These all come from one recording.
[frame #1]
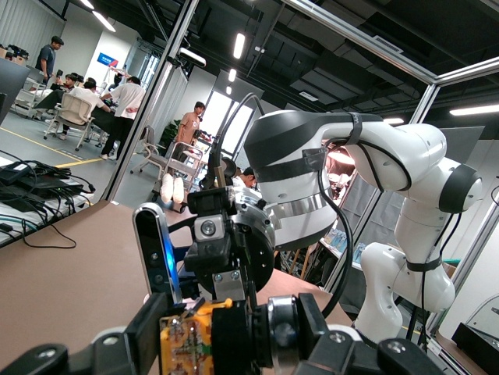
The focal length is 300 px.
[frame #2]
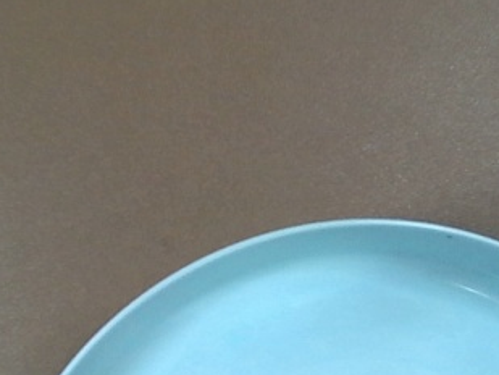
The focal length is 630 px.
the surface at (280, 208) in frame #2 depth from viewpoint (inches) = 6.8
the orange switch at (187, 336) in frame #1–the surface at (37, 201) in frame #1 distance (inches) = 47.4
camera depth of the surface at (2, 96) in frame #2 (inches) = 6.9
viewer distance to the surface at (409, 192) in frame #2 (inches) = 6.8
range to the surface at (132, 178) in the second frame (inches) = 6.8
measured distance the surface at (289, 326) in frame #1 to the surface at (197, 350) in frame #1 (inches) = 1.7
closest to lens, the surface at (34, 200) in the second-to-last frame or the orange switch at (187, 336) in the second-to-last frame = orange switch at (187, 336) in the second-to-last frame
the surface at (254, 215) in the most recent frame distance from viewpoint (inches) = 6.7
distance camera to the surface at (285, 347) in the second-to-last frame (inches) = 5.2
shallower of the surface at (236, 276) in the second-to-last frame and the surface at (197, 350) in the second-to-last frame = surface at (197, 350) in the second-to-last frame
